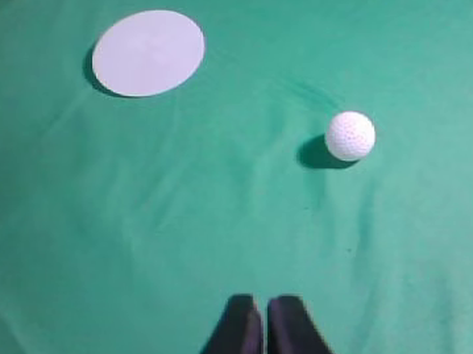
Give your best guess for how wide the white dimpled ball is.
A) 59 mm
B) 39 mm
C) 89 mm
B)
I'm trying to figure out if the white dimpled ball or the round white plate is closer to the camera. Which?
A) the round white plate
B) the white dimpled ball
B)
